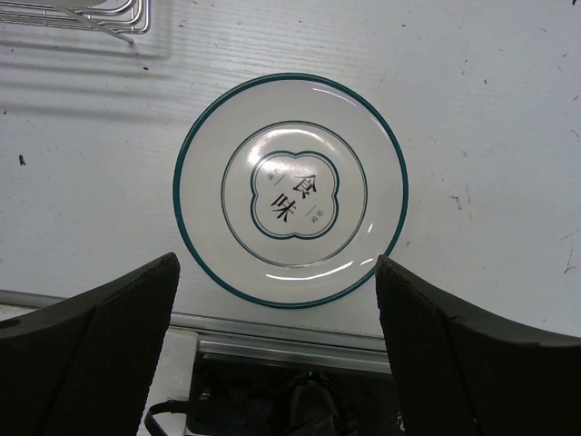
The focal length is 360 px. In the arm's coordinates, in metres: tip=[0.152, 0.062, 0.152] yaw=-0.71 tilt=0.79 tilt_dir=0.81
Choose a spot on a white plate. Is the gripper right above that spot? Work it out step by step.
White plate: pixel (291, 176)
Where the gripper would land: (275, 227)
Error right in the picture ≈ 0.013 m
Error up in the picture ≈ 0.040 m
Picture right, in the arm's axes = (cos(yaw), sin(yaw)) = (cos(-0.71), sin(-0.71)) = (0.758, -0.652)
Picture up, in the arm's axes = (-sin(yaw), cos(yaw)) = (0.652, 0.758)
Move = error right × picture right + error up × picture up = 0.013 × (0.758, -0.652) + 0.040 × (0.652, 0.758) = (0.036, 0.022) m
New position = tip + move = (0.152, 0.062) + (0.036, 0.022) = (0.188, 0.084) m
Length of the move = √(0.036² + 0.022²) = 0.042 m
Lined up (within 0.02 m)? 0.042 ≥ 0.02, so no
